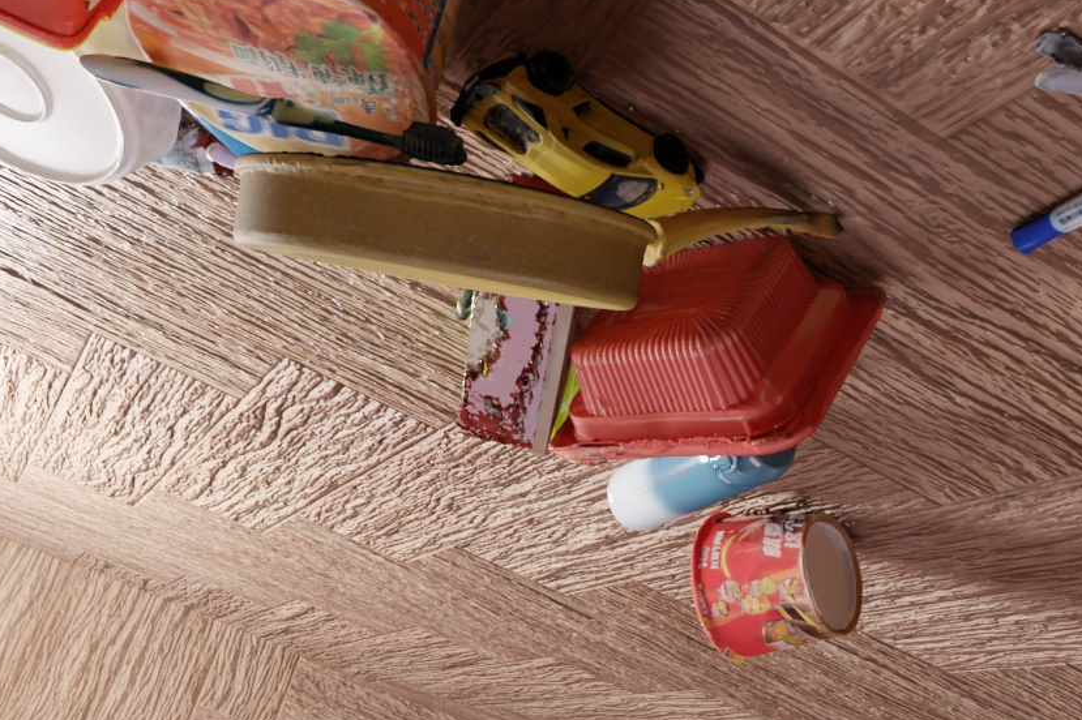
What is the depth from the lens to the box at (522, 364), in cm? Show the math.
Opposite edges: (526, 299), (501, 443)
True span across the view ≈ 9.4 cm
Apparent span = √((526 - 501)² + (443 - 299)²) = 146 px
Focal length ≈ 1200 px
Depth = focal length · true span / apparent span = 1200 · 9.4 / 146 = 77.3 cm
